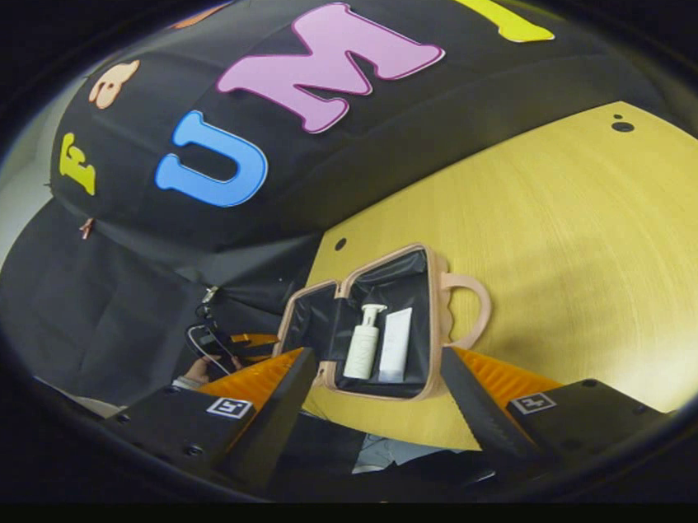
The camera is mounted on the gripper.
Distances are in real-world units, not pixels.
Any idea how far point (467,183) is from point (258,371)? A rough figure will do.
~58 centimetres
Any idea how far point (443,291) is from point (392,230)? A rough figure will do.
~30 centimetres
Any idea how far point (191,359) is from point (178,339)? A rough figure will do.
~12 centimetres
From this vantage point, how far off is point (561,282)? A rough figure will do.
~25 centimetres
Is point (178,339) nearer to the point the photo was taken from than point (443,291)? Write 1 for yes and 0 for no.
0
